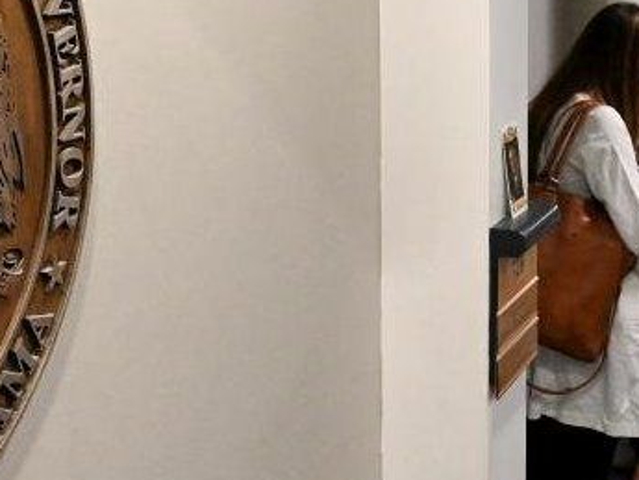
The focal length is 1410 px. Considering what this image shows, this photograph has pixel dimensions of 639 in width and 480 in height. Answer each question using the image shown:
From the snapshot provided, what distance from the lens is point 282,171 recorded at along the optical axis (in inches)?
76.6

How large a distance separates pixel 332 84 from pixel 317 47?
8cm

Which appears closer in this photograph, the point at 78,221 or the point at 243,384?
the point at 78,221

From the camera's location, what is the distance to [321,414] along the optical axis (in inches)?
85.5

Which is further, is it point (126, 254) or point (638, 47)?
point (638, 47)

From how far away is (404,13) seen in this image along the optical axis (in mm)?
2292

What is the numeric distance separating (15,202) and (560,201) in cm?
217

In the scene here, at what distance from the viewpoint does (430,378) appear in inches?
95.4

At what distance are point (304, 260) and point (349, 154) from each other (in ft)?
0.76

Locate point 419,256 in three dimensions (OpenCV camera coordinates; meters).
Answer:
(0.17, 0.03, 2.38)

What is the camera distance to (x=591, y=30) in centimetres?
349

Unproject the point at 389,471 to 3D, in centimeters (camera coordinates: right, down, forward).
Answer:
(12, 41, 248)

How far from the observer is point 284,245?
6.46 feet

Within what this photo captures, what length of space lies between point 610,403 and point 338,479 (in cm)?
133

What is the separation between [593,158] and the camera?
3.24m

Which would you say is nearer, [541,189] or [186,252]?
[186,252]

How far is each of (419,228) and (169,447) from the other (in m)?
0.80

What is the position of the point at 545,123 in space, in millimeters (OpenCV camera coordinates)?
(543, -282, 3419)

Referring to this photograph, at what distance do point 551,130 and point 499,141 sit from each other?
938 millimetres

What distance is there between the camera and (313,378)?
2126 mm

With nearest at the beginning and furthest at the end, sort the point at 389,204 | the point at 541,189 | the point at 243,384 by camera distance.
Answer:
1. the point at 243,384
2. the point at 389,204
3. the point at 541,189

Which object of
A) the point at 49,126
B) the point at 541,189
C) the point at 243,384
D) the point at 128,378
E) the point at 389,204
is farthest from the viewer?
the point at 541,189

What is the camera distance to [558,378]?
11.2 ft
